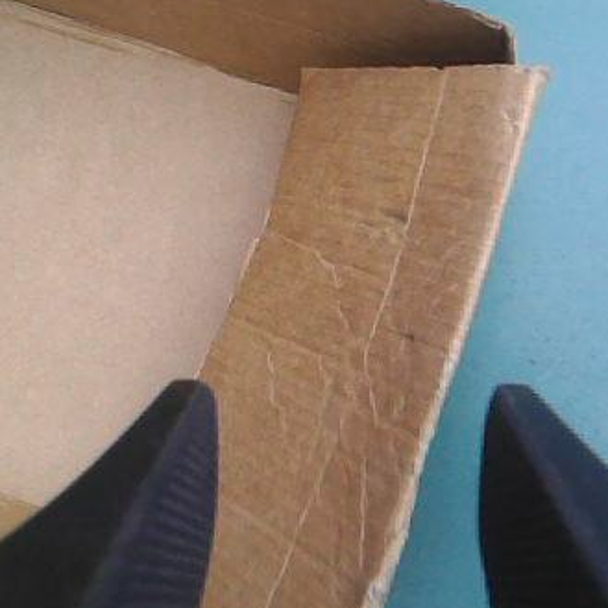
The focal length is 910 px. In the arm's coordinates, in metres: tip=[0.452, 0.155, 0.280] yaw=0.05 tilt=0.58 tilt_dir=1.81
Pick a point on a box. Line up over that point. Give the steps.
Box: pixel (91, 148)
Where the gripper would land: (389, 426)
Gap right in the image ≈ -0.118 m
Gap up in the image ≈ 0.096 m
Image right, in the arm's axes = (cos(yaw), sin(yaw)) = (cos(0.05), sin(0.05)) = (0.999, 0.050)
Image up, in the arm's axes = (-sin(yaw), cos(yaw)) = (-0.050, 0.999)
Move = gap right * image right + gap up * image up = -0.118 * (0.999, 0.050) + 0.096 * (-0.050, 0.999) = (-0.123, 0.090) m
New position = tip + move = (0.452, 0.155) + (-0.123, 0.090) = (0.329, 0.245) m
Length of the move = sqrt((-0.123)^2 + 0.090^2) = 0.152 m
Lined up before moving (within 0.02 m)? 0.152 >= 0.02, so no
